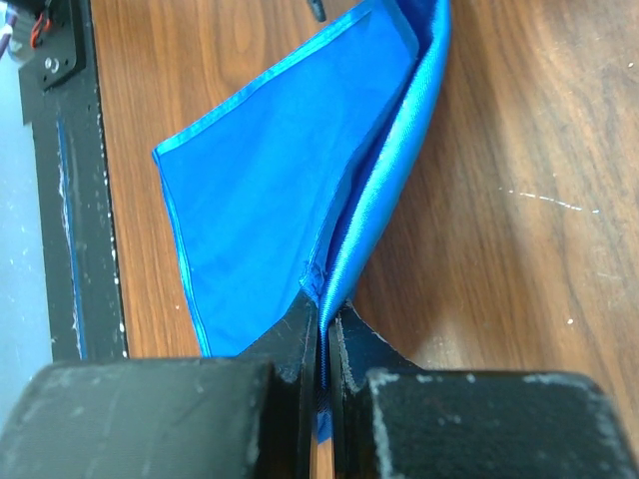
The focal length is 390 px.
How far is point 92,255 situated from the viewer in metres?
0.366

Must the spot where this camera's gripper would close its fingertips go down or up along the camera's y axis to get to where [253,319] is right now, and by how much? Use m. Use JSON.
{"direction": "down", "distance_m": 0.033}

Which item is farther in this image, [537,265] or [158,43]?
[158,43]

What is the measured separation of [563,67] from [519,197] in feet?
0.211

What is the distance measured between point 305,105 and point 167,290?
0.185 metres

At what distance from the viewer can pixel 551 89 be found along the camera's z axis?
188 millimetres

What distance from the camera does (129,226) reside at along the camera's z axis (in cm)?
34.4

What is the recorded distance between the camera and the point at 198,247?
296 millimetres

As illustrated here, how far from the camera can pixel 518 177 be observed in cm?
19.5

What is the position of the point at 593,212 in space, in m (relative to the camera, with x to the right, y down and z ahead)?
(0.123, -0.016, 0.179)

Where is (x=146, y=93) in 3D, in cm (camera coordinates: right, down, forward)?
(-15.6, -13.2, 33.6)

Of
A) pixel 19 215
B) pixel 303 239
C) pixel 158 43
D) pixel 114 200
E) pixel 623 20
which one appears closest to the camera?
pixel 623 20

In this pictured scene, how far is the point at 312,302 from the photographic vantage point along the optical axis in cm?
12.1

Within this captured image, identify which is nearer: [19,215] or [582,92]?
[582,92]

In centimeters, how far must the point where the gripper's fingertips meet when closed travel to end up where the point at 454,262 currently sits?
9.2

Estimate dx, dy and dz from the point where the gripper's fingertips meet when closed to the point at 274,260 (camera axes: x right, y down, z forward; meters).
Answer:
(-0.034, -0.008, 0.115)

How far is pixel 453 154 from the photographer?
0.691 ft

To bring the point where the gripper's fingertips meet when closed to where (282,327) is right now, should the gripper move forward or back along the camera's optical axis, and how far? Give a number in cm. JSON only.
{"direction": "back", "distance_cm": 5.0}

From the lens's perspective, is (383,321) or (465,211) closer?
(465,211)

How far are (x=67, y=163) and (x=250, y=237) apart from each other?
0.813 feet

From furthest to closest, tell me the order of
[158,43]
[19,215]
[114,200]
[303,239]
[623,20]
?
[19,215] > [114,200] > [158,43] > [303,239] > [623,20]

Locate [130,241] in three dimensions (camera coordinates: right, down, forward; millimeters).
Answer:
(-173, -3, 343)

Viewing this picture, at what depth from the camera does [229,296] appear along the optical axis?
0.282 metres

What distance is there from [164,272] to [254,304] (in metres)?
0.099

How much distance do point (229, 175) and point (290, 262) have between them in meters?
0.082

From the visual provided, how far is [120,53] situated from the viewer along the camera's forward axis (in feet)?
1.164

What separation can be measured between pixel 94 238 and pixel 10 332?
18.6 centimetres
